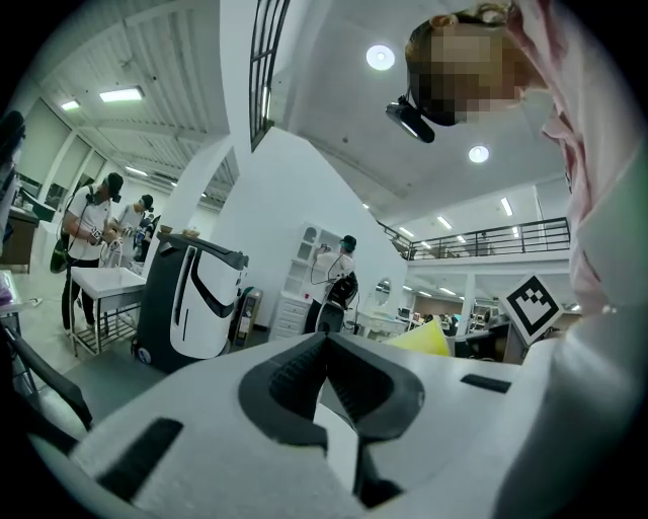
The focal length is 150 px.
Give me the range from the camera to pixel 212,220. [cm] About 404.4 cm.
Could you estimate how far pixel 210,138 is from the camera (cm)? About 124.1 cm.
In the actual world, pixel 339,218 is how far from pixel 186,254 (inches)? About 93.3 in.
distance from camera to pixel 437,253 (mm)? About 5087 mm.
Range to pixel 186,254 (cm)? About 82.0 cm.
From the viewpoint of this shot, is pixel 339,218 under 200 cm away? Nope.
